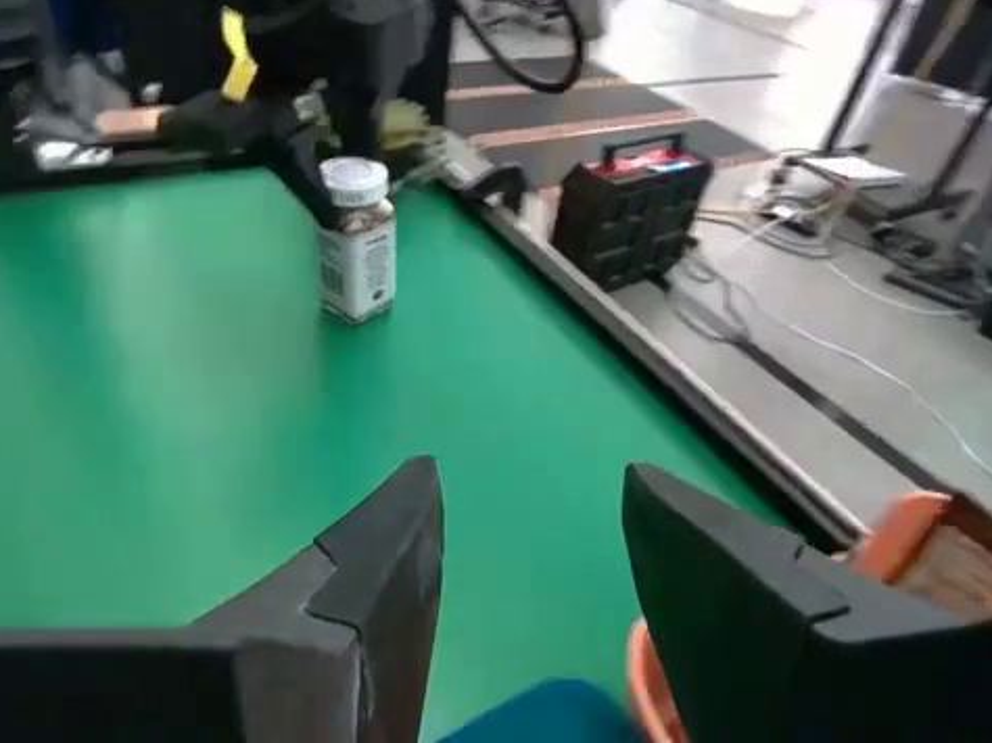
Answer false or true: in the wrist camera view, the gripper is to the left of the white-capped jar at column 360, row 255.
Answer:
False.
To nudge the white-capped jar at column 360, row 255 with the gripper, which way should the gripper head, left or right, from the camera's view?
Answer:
Left.
